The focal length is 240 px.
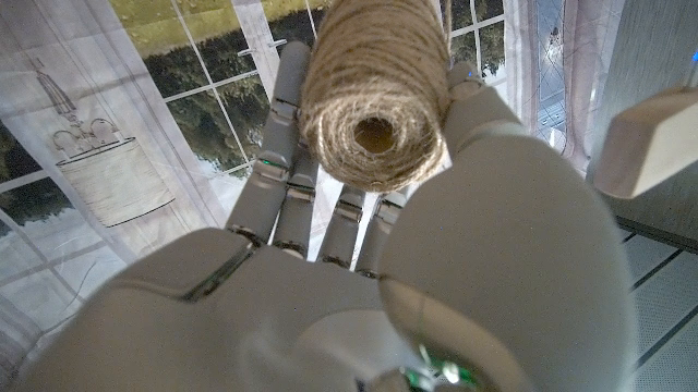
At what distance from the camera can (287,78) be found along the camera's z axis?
107mm

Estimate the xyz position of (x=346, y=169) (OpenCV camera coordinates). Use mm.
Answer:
(-3, -15, 110)

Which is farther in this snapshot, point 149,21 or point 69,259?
point 69,259

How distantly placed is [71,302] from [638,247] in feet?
8.326

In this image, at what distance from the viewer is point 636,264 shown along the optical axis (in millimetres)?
1444

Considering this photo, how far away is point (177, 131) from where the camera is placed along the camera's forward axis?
40.2cm

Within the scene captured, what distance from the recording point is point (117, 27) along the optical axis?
1.115ft

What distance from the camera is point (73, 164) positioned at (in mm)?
372

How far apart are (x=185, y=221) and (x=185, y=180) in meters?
0.075

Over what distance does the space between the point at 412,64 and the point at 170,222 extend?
0.513m

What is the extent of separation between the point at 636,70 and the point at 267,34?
6.667 ft

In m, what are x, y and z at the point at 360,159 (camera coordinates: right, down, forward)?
(0.003, -0.018, 0.106)

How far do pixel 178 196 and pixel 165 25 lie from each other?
0.806 feet

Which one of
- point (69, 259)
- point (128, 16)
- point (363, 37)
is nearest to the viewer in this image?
point (363, 37)

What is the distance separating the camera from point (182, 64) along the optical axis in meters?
0.378

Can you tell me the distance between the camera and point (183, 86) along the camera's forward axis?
15.22 inches

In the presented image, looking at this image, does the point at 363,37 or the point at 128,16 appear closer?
the point at 363,37

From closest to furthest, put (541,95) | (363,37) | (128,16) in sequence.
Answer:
(363,37) → (128,16) → (541,95)

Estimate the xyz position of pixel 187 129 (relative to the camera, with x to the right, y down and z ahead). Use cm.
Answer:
(-27.8, -11.7, 40.6)

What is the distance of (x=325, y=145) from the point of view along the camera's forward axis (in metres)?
0.101

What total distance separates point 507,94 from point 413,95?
676 millimetres

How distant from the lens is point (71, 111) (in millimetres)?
352

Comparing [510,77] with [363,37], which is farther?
[510,77]
